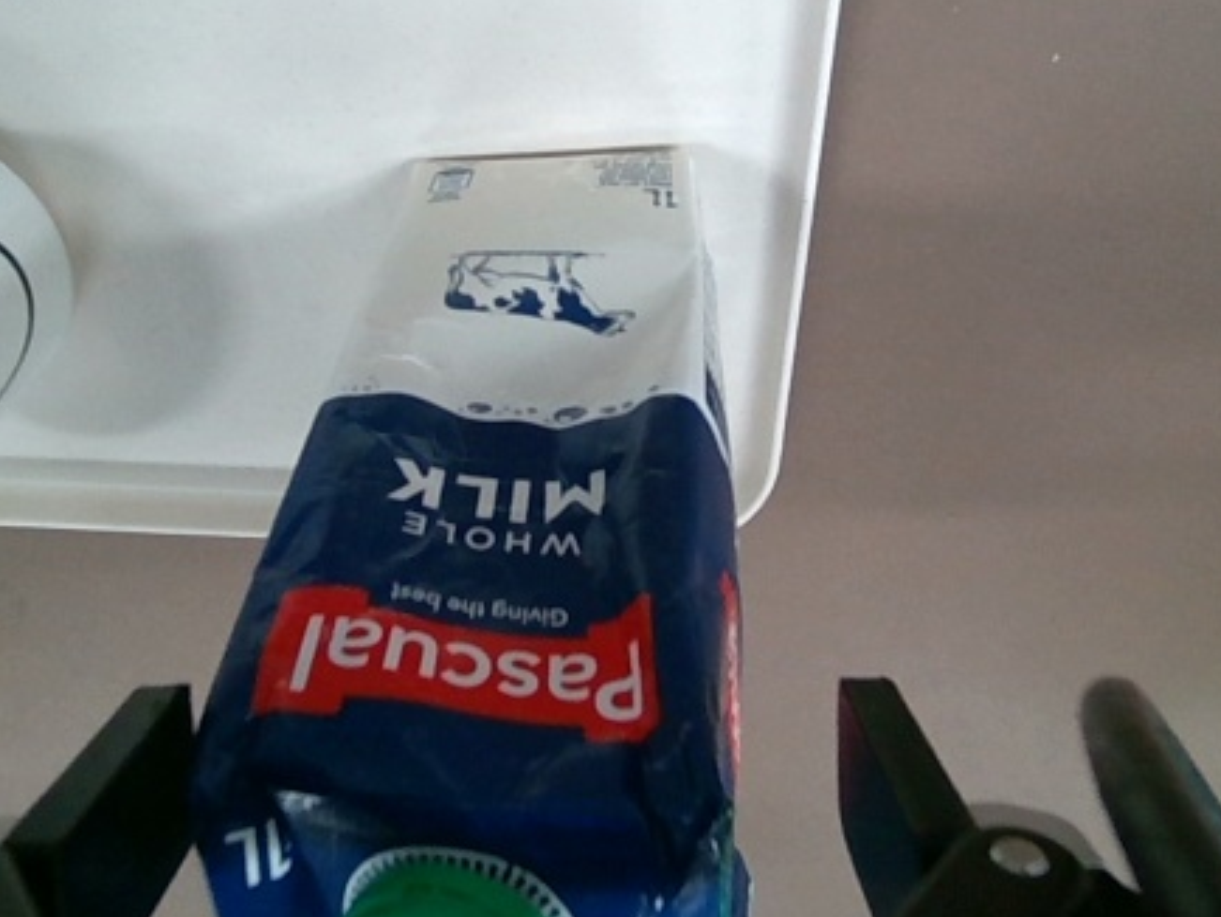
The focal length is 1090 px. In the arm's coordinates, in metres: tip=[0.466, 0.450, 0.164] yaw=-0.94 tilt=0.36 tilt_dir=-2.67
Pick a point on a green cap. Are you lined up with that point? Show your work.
Green cap: pixel (429, 915)
Going straight down, the gripper lands at: (577, 255)
Gap right in the picture: about -0.005 m
Gap up in the picture: about 0.014 m, after correcting for the viewing angle (in raw pixels, the point is below the landing spot)
Picture right, in the arm's axes = (cos(yaw), sin(yaw)) = (cos(-0.94), sin(-0.94)) = (0.590, -0.808)
Picture up, in the arm's axes = (-sin(yaw), cos(yaw)) = (0.808, 0.590)
Move = gap right * picture right + gap up * picture up = -0.005 * (0.590, -0.808) + 0.014 * (0.808, 0.590) = (0.008, 0.012) m
Target = tip + move = (0.466, 0.450) + (0.008, 0.012) = (0.474, 0.462) m
Length of the move = sqrt(0.008^2 + 0.012^2) = 0.014 m
Lined up (within 0.02 m)? 0.014 < 0.02, so yes
